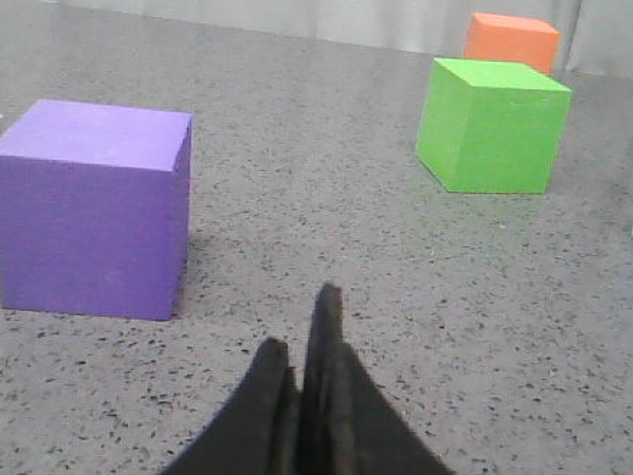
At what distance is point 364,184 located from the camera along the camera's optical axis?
15.54 inches

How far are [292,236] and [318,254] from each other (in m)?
0.018

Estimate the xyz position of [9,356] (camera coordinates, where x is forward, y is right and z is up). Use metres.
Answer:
(0.231, -0.100, -0.039)

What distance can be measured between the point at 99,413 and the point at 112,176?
0.075m

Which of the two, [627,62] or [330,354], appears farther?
[627,62]

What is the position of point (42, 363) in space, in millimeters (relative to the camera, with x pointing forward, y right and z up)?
(229, -88, -41)

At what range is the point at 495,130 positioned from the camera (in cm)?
38.7

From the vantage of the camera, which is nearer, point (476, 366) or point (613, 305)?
point (476, 366)

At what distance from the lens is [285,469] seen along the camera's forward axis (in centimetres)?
9.3

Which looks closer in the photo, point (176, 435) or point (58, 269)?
point (176, 435)

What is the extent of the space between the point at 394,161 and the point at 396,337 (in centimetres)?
18.8

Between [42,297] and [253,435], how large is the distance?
0.186 meters

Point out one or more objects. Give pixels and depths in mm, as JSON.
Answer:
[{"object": "smooth purple cube", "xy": [89, 206], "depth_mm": 235}]

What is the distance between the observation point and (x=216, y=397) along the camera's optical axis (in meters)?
0.224

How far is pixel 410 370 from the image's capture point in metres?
0.248

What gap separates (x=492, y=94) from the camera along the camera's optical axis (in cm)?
37.7

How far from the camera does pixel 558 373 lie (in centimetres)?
25.8

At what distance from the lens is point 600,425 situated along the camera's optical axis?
0.772 ft
